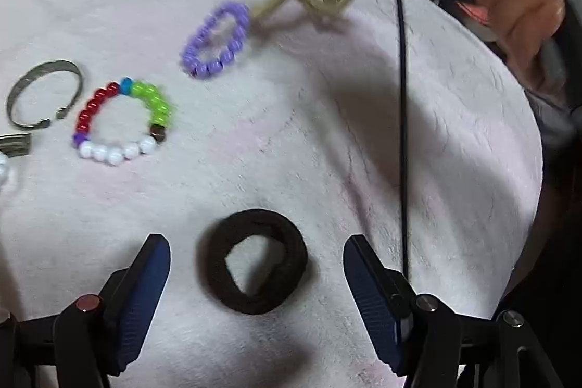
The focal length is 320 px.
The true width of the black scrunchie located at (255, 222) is 4.1cm.
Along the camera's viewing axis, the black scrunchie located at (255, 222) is 13.4cm out.
